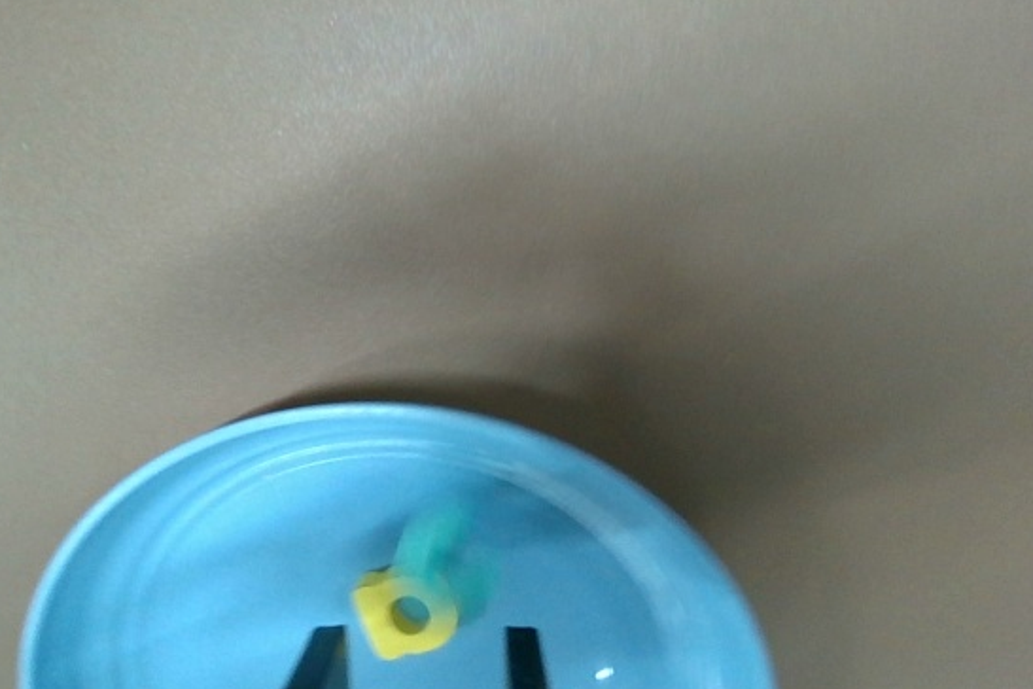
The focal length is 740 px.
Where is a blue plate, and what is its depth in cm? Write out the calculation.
Pixel: (180, 600)
Opposite edges: (29, 619), (752, 619)
Size in pixels = 752 − 29 = 723 px
Real size ≈ 17.9 cm
Distance from the camera = focal length × real size ÷ size in pixels = 740 × 17.9 ÷ 723 = 18.3 cm
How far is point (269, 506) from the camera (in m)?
0.19
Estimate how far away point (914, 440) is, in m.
0.18
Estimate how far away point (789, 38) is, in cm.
15.4
